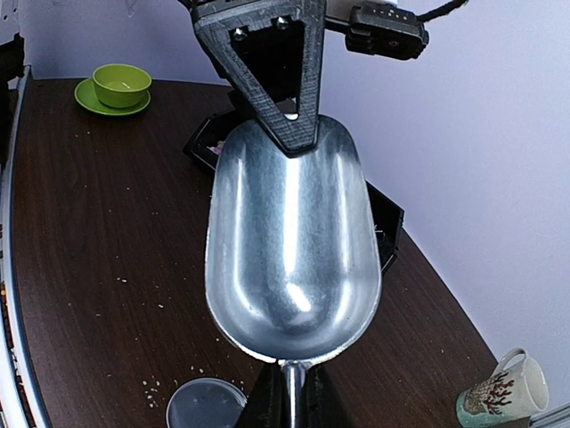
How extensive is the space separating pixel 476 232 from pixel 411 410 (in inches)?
15.32

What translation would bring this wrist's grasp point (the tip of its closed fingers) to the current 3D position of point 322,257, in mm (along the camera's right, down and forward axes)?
(10, -38, 14)

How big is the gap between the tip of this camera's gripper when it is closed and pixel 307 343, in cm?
1.4

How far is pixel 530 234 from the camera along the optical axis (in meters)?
0.468

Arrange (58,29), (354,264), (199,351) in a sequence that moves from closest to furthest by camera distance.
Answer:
(354,264), (199,351), (58,29)

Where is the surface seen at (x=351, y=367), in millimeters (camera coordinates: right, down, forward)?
(82, 206, 358)

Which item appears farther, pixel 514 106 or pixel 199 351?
pixel 514 106

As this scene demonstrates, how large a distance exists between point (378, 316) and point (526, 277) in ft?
1.147

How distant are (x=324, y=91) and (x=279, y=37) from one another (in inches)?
28.48

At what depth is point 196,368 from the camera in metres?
0.274

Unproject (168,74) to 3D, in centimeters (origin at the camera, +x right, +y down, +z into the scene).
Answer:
(-30.2, -34.3, 66.2)

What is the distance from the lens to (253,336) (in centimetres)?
8.9

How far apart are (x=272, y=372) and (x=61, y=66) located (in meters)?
0.734

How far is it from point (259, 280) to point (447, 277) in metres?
0.645

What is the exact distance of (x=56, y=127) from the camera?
14.85 inches

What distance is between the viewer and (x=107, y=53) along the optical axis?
0.526 m

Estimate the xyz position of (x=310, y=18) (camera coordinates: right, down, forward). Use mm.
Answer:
(10, -92, 123)

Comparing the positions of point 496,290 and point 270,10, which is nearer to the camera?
point 270,10

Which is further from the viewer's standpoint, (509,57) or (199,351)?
(509,57)

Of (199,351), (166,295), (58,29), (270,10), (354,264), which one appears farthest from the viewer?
(58,29)

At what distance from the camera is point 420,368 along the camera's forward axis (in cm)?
40.7

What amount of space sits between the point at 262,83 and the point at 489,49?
1.941 feet

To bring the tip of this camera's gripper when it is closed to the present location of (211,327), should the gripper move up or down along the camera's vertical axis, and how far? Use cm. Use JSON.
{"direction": "down", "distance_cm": 7.5}

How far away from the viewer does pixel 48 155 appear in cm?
33.9

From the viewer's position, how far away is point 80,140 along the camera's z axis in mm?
387

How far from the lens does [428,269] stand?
1.982ft

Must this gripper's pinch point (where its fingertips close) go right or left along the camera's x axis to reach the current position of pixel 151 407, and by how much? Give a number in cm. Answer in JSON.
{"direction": "left", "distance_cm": 13.2}
